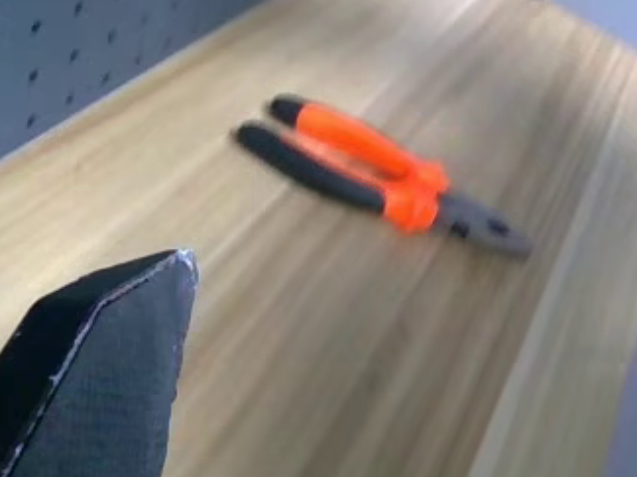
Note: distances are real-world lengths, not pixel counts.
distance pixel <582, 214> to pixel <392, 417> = 19.2 centimeters
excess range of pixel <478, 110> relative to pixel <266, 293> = 14.4 centimeters
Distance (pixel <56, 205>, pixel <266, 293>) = 9.5 centimeters
